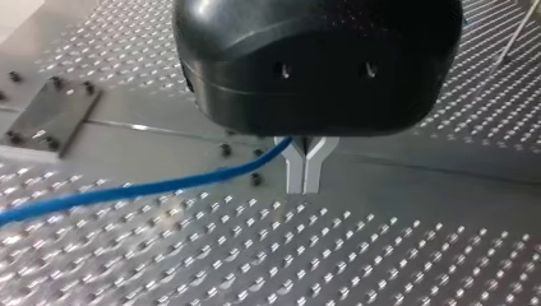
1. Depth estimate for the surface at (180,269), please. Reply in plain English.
Relative to the camera, the surface at (180,269) sits at a depth of 264 mm.
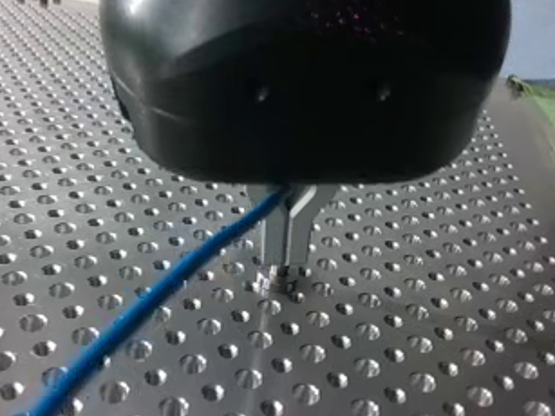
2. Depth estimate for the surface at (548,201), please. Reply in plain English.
Relative to the camera, the surface at (548,201) sits at a depth of 352 mm.
